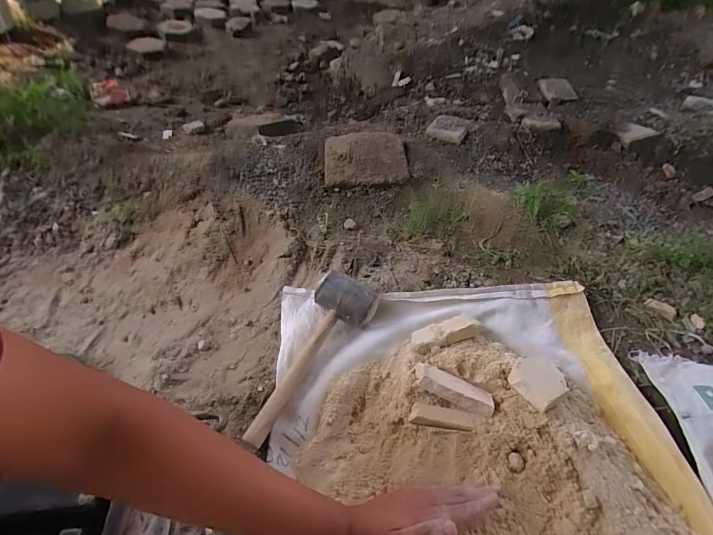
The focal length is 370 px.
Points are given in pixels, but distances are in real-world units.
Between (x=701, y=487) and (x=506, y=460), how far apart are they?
0.239m

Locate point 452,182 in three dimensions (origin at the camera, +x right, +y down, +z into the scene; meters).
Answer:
(0.230, -0.202, 0.888)

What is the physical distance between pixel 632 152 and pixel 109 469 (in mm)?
1341

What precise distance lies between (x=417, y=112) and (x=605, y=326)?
90.3 cm

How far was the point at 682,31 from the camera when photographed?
173.0 centimetres

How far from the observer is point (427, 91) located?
4.687 ft

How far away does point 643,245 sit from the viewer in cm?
78.8

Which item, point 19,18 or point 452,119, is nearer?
point 452,119

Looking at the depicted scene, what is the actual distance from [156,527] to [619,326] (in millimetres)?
763

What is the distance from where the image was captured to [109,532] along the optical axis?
0.335 metres

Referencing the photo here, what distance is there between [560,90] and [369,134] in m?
0.785

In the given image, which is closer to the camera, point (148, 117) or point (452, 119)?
point (452, 119)

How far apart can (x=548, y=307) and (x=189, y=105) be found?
1.746 m

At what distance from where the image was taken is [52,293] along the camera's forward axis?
70.3 centimetres

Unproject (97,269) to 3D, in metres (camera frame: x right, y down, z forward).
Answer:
(-0.512, 0.003, 0.737)

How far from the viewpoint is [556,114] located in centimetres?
117.1

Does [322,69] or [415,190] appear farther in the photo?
[322,69]

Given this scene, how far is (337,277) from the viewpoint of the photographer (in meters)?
0.615

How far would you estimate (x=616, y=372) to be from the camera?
1.880 ft

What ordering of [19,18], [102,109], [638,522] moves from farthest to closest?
[19,18] → [102,109] → [638,522]

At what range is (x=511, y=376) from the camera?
20.10 inches

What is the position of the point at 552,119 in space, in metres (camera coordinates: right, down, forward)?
(0.600, -0.452, 1.139)

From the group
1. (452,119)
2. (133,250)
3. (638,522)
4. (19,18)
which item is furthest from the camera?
(19,18)
